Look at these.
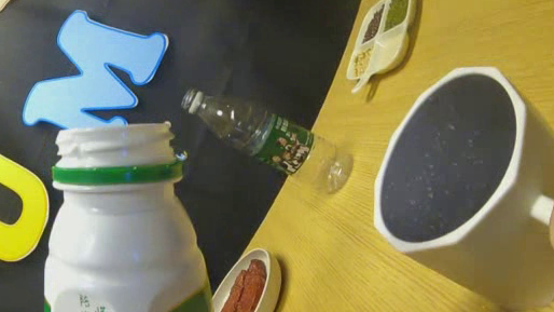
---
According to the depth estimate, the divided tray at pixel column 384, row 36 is 500 mm from the camera.
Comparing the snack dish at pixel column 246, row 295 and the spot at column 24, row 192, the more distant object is the spot at column 24, row 192.
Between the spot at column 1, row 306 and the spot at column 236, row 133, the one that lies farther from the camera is the spot at column 1, row 306.
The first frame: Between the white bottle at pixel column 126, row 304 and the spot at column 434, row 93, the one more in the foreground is the white bottle at pixel column 126, row 304.
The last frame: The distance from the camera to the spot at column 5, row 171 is 642 mm.
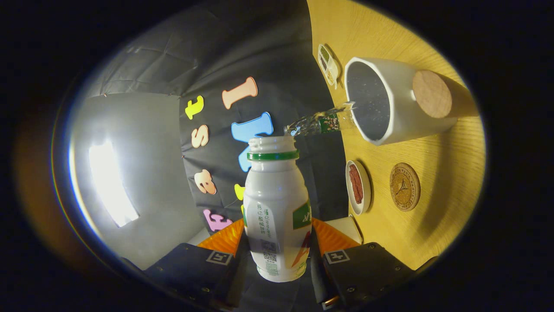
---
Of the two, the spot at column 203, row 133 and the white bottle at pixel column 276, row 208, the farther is the spot at column 203, row 133.
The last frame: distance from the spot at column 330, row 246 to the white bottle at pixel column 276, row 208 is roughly 51 mm
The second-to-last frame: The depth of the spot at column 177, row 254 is 87 mm.
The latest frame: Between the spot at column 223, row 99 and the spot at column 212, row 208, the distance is 947 mm.
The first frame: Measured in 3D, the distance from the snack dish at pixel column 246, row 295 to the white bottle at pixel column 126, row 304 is 364 mm.
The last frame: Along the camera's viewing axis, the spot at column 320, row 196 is 750 mm out.
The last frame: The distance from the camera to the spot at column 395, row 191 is 198 mm.
